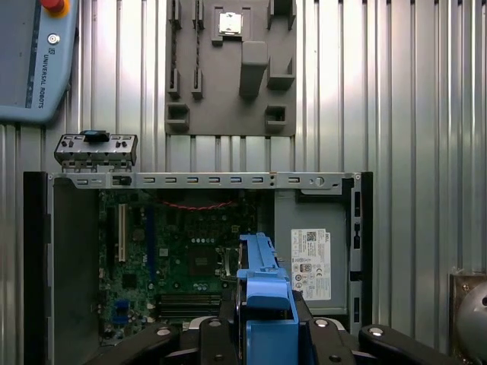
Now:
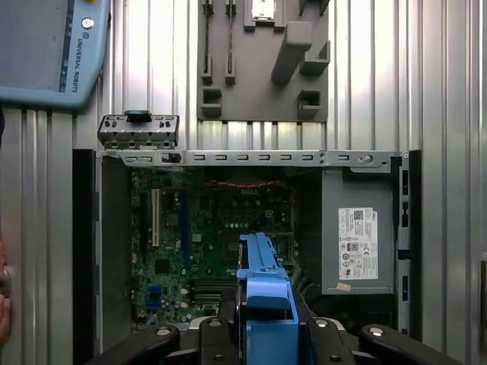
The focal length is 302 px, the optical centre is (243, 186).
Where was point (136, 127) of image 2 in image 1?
[92, 147]
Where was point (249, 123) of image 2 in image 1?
[218, 137]
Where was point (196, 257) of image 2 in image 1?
[163, 271]
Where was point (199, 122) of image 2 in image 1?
[167, 136]
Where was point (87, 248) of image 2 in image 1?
[39, 270]
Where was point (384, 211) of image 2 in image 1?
[337, 232]
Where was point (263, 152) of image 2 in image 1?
[214, 174]
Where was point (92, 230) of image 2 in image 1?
[44, 252]
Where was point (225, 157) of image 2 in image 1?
[175, 180]
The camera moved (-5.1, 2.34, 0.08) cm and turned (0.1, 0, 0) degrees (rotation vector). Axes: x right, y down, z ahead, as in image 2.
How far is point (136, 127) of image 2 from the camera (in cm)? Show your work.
Match in image 1: (92, 147)
Lens distortion: small
Without the rotation = (92, 147) rotated by (-0.1, 0, 0) degrees = (92, 148)
Parallax in x = 92 - 136 = -44 px
Pixels from centre = 92 - 243 = -151 px
Depth = (focal length * move right - pixels from centre * move ahead) / parallax = (302 * (-5.1) - (-151) * 0.08) / (-44) = (-1540.2 - (-12.08)) / (-44) = -1528.12 / (-44) = 34.7 cm
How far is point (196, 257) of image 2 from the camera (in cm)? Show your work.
Match in image 1: (163, 271)
Lens distortion: small
Without the rotation = (163, 271) rotated by (-0.1, 0, 0) degrees = (163, 272)
Parallax in x = 163 - 196 = -33 px
Pixels from centre = 163 - 243 = -80 px
Depth = (focal length * move right - pixels from centre * move ahead) / parallax = (302 * (-5.1) - (-80) * 0.08) / (-33) = (-1540.2 - (-6.4)) / (-33) = -1533.8 / (-33) = 46.5 cm
